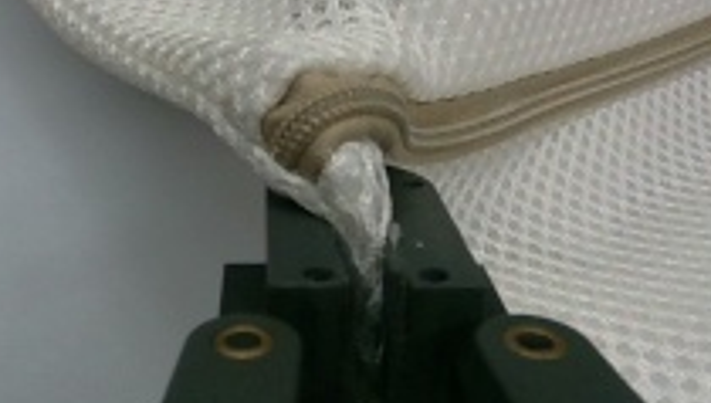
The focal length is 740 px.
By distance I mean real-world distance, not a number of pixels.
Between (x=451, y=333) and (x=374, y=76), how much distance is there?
0.043 meters

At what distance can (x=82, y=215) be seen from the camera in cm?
17.3

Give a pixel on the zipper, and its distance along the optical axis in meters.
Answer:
(651, 59), 0.187 meters

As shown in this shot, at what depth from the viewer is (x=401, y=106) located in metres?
0.112

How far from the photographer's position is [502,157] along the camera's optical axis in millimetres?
155

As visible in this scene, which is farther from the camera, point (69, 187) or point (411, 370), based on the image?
point (69, 187)

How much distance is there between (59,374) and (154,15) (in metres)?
0.076

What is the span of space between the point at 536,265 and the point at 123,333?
0.087m

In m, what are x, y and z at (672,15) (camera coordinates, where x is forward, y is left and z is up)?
(0.193, -0.080, 0.047)

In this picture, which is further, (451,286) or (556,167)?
(556,167)

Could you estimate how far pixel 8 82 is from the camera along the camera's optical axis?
0.196m

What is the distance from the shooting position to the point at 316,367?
3.11 inches

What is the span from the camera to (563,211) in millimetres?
152

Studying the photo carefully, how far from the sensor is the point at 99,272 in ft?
0.539

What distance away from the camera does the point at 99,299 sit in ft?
0.525

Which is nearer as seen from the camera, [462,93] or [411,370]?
[411,370]

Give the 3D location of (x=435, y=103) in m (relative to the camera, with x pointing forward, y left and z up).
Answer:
(0.136, -0.014, 0.018)

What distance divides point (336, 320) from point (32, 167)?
12.9 centimetres
